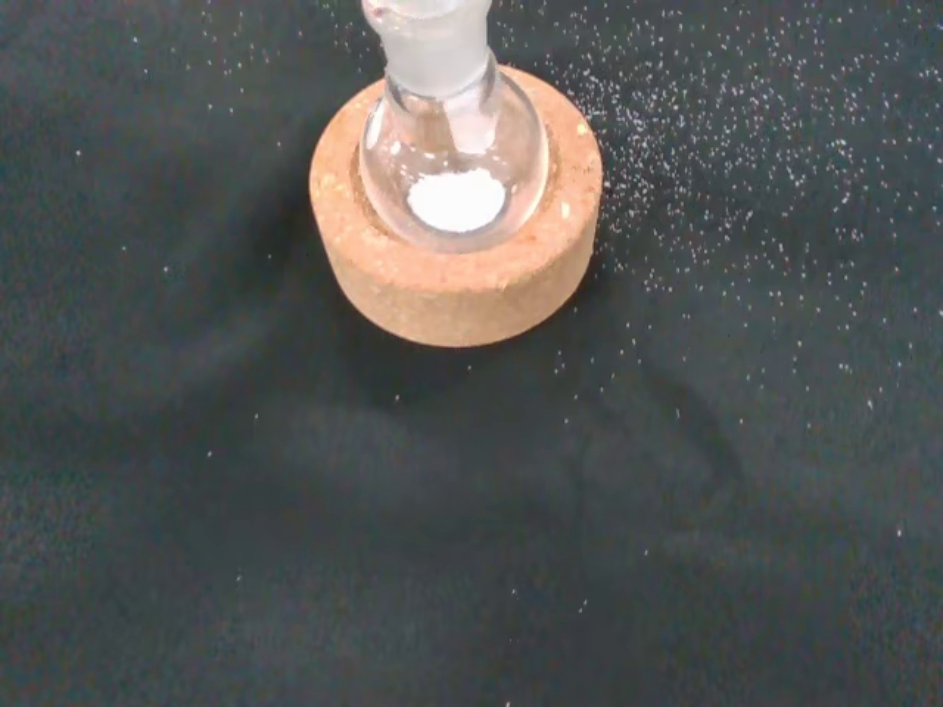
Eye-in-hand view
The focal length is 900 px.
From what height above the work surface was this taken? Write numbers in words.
nine inches

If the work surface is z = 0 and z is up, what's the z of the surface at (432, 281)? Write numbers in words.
one inch

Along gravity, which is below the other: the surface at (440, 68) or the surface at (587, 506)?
the surface at (587, 506)

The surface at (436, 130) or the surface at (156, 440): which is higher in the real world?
the surface at (436, 130)

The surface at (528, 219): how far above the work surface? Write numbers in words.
one inch

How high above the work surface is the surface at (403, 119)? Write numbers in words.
two inches

